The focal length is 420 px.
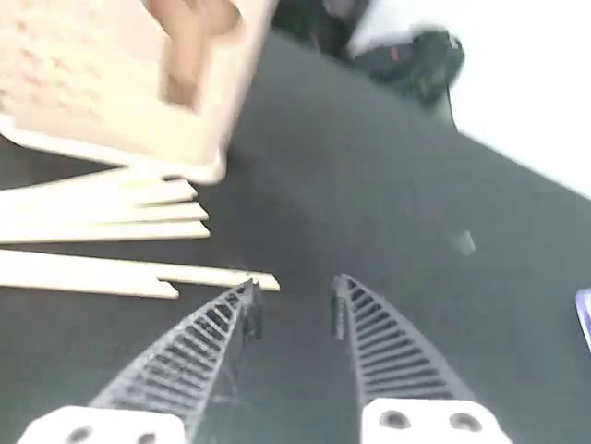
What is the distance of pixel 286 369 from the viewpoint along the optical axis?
0.247 m

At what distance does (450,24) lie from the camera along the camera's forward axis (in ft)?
3.148

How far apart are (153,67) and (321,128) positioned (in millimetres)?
164

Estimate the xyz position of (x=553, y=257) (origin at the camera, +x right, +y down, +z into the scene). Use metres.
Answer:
(0.250, 0.040, 0.400)

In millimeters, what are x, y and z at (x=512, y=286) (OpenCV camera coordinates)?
(189, 60, 358)

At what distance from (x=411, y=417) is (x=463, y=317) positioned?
271 mm

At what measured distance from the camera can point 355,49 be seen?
3.995 ft

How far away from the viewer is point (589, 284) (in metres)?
0.400

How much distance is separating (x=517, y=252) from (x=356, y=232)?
0.552 ft

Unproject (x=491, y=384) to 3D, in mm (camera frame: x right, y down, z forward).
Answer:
(142, 119, 298)

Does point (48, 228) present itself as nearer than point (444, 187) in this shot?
Yes

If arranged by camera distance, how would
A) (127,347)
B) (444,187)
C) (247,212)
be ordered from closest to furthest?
(127,347), (247,212), (444,187)

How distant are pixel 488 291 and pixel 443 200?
0.087 metres

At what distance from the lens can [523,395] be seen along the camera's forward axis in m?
0.303

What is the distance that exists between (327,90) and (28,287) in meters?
0.292

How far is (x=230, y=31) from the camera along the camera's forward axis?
0.225 m

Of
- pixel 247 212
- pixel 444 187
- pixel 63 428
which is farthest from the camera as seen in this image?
pixel 444 187

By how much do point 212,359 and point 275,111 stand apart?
28.9cm

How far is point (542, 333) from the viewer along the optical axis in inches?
13.48

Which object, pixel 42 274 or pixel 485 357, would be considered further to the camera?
pixel 485 357

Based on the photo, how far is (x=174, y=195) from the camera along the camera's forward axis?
27.7cm

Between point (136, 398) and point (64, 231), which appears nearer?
point (136, 398)

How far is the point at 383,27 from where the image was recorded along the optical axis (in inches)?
43.90
